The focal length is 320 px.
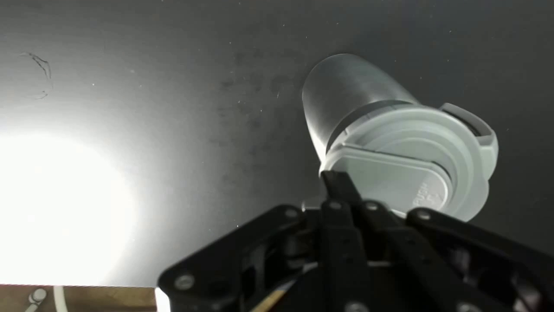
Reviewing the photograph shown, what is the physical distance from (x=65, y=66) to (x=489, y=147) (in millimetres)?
454

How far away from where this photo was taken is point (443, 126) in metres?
0.166

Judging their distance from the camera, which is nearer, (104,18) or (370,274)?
(370,274)

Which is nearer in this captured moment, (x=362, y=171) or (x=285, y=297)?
(x=285, y=297)

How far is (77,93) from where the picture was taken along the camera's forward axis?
0.409 meters

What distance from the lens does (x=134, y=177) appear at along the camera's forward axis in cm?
45.8

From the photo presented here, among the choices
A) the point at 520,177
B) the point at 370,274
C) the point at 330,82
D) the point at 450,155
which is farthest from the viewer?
the point at 520,177

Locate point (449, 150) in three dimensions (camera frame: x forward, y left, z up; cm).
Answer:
(17.0, -9.1, 0.4)

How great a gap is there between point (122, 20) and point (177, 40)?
6.5 centimetres

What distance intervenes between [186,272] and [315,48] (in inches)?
13.32

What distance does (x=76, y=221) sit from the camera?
0.492 meters

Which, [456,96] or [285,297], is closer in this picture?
[285,297]

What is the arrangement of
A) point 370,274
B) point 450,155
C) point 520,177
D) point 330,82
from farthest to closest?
point 520,177
point 330,82
point 450,155
point 370,274

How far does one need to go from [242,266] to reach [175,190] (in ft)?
1.302

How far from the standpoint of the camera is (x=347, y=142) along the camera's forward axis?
0.171 m

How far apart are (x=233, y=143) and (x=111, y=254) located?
288 mm

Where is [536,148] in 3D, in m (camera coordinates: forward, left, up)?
(0.422, -0.341, 0.012)

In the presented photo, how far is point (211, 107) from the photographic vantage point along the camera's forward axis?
412 millimetres

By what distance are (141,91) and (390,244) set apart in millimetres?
388

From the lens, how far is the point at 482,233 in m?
0.110

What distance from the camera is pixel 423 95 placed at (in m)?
0.396

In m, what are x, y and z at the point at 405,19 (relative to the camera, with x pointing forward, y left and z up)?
(0.362, -0.144, 0.157)

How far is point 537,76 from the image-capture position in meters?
0.383
